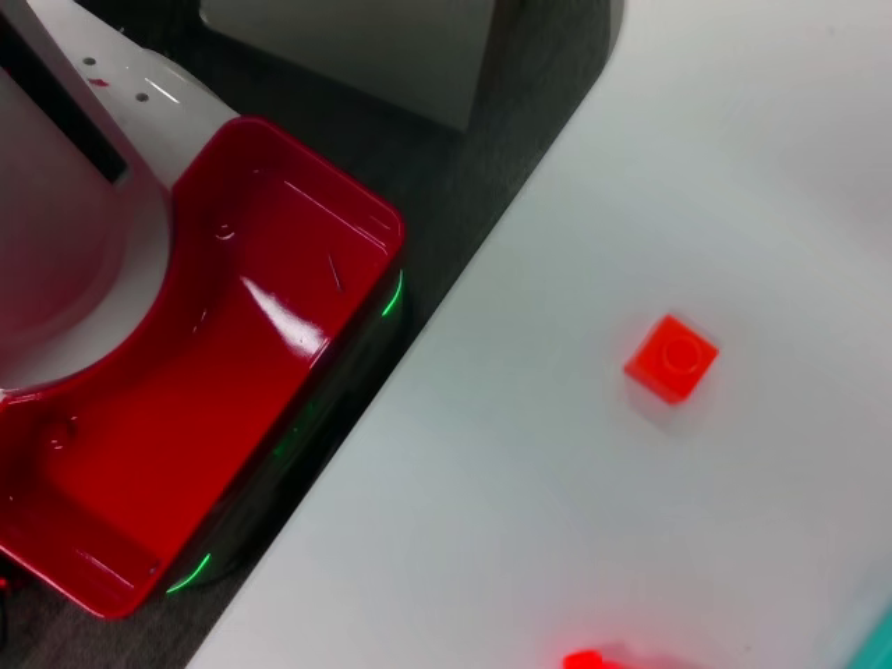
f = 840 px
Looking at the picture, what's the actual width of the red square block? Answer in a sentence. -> The true width of the red square block is 1.6 cm.
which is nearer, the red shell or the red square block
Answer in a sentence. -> Between the red shell and the red square block, the lens is nearest to the red square block.
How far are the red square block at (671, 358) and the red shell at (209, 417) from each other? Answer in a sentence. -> The red square block and the red shell are 58.1 cm apart.
